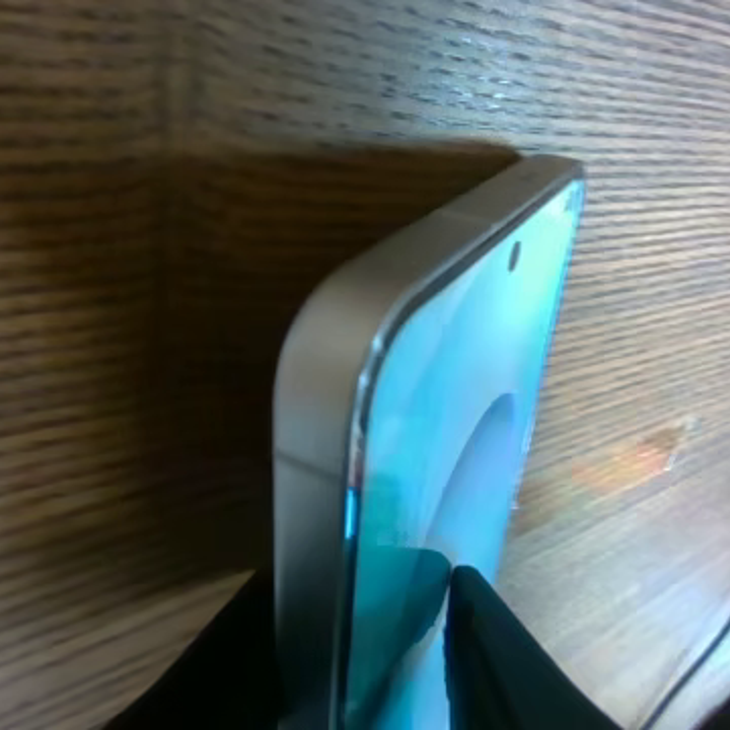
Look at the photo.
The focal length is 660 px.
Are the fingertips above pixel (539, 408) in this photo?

no

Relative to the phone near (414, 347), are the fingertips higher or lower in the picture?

lower

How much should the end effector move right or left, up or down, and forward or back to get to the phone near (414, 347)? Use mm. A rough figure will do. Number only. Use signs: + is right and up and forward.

[4, 49, -20]

